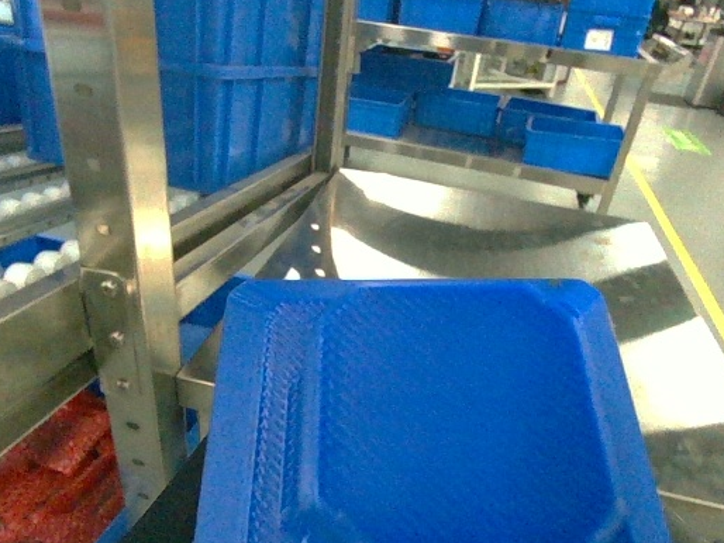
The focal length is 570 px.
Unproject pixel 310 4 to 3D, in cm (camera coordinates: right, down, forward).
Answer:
(-8.7, -45.1, 97.1)

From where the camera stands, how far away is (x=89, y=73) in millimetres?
357

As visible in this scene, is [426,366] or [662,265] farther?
[662,265]

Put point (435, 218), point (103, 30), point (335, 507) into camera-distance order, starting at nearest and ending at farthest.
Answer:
point (335, 507) < point (103, 30) < point (435, 218)

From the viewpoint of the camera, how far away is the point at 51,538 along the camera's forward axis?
2.412ft

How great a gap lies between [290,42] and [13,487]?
80.1cm

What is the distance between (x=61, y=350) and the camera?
429mm

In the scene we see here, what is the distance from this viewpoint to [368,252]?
0.789 m

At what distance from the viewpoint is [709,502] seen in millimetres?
448

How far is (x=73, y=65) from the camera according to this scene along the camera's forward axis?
35.5cm

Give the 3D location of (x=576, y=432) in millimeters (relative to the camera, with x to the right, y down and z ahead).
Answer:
(24, 18, 63)

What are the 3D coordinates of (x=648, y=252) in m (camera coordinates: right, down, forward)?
(0.434, -0.028, 0.870)

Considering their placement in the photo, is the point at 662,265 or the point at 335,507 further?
the point at 662,265

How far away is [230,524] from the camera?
0.219 ft

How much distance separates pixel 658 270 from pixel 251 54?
25.73 inches

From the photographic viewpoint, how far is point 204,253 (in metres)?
0.604

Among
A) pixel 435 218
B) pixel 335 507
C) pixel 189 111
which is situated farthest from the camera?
pixel 435 218

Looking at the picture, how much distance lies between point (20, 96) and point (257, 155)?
0.345 m

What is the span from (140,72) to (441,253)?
51.6 centimetres

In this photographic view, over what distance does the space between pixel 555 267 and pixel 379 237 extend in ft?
0.817

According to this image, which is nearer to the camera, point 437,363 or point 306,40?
point 437,363

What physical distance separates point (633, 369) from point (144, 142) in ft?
1.689

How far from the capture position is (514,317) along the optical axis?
0.069 metres
